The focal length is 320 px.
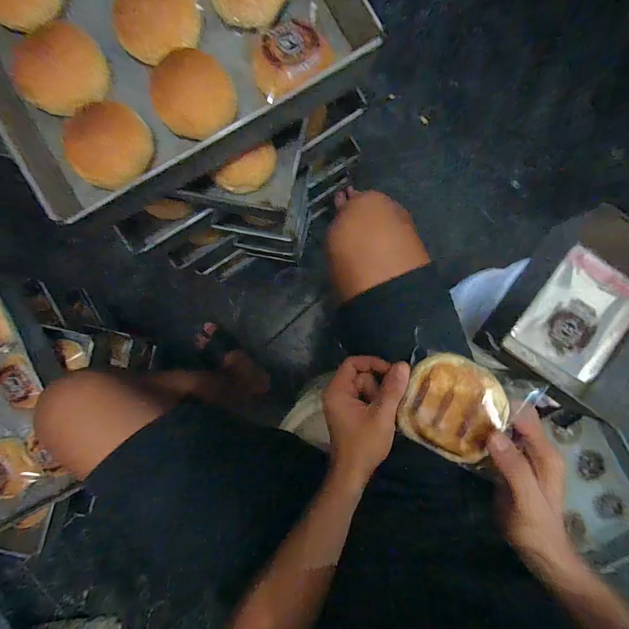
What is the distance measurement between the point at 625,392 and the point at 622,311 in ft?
0.461

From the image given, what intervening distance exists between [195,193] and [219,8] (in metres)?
0.215

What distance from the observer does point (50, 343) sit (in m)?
0.575

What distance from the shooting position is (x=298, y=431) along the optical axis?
1.667 feet

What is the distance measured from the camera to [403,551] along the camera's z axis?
37.0 centimetres

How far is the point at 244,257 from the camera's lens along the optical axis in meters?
0.851

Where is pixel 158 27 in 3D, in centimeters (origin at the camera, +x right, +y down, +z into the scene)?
(-18.6, -34.3, 38.4)

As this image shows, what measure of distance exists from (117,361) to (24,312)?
0.212 meters

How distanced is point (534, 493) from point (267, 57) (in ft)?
1.671

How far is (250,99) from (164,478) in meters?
1.074

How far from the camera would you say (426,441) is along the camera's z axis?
1.042ft

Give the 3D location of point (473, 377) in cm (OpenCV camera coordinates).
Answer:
(14.8, 5.8, 29.9)

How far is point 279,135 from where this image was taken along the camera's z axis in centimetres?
43.6

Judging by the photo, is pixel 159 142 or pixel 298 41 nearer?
pixel 298 41

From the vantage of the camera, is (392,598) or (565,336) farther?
(565,336)

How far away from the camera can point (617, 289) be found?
54.1 cm

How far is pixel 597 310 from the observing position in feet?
1.781

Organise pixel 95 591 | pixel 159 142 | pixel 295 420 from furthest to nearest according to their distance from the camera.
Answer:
pixel 95 591 → pixel 295 420 → pixel 159 142

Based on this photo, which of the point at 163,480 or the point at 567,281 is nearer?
the point at 567,281

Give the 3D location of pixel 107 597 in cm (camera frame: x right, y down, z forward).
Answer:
(-55.1, 75.2, 85.5)

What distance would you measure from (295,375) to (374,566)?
537 mm

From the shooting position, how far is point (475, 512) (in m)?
0.354

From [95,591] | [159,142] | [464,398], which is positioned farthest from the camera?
[95,591]
